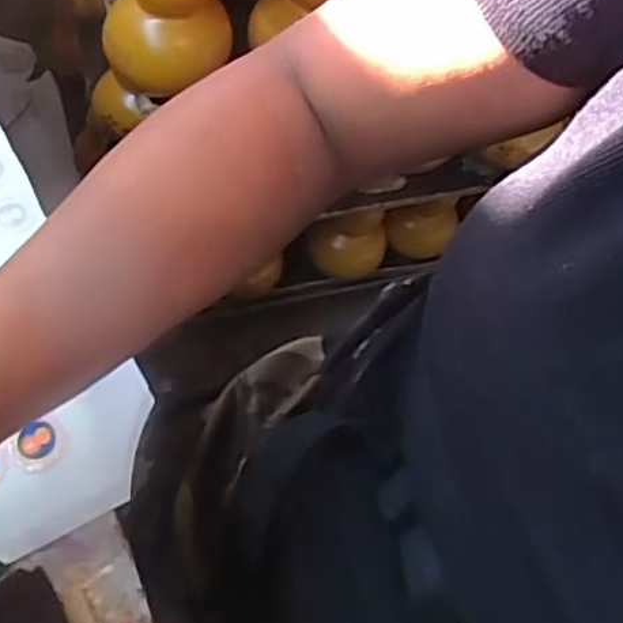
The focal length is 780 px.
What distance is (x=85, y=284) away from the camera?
26.6 cm

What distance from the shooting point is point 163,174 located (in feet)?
0.94

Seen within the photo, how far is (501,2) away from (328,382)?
10.36 inches

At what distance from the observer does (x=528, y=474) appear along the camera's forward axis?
23.8 centimetres

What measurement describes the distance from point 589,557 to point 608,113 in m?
0.12

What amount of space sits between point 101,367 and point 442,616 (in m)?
0.16

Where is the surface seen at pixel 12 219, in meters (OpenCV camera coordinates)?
(-0.161, -0.049, 0.400)

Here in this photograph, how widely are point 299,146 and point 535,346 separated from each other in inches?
5.07

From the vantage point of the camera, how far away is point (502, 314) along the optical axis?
25.1 cm

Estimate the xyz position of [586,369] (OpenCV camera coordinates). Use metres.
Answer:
(0.069, 0.013, 0.222)

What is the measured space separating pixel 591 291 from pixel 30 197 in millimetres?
298

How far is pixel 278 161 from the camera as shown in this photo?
1.022 feet

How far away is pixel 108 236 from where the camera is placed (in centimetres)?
27.3

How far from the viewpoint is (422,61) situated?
0.907 ft

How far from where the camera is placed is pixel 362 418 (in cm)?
36.0

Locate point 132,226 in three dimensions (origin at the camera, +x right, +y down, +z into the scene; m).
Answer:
(-0.066, -0.031, 0.280)

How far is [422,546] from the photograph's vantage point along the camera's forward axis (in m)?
0.34
